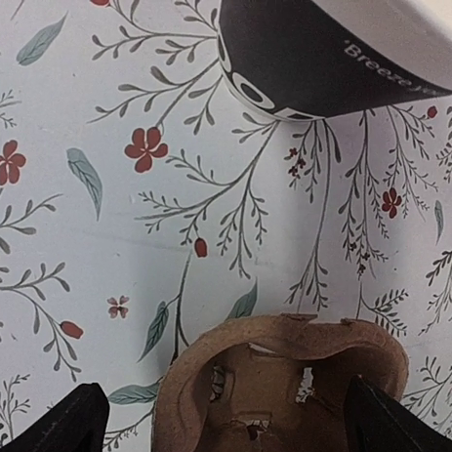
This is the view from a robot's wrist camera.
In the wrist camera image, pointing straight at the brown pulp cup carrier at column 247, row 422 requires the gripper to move down.
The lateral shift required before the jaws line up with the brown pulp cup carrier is 1.4 centimeters right.
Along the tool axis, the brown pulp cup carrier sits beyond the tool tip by 3.6 centimeters.
